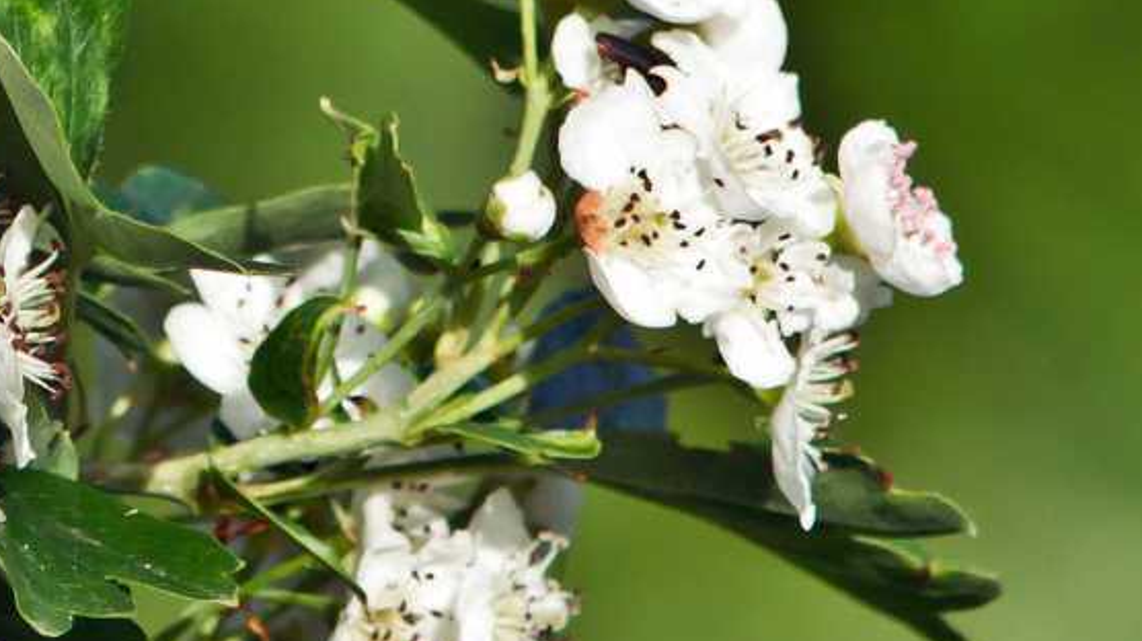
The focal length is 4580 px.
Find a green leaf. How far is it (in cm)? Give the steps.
Position in the image: (832, 535)
Opposite edges: (606, 436), (991, 600)
Apparent size = √((991 − 606)² + (600 − 436)²) = 418 px
Physical size ≈ 2.4 cm
Distance from the camera = focal length × physical size / apparent size = 4580 × 2.4 / 418 = 26.3 cm
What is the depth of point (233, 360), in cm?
26.7
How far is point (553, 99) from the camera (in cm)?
26.5
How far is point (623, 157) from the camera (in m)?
0.254
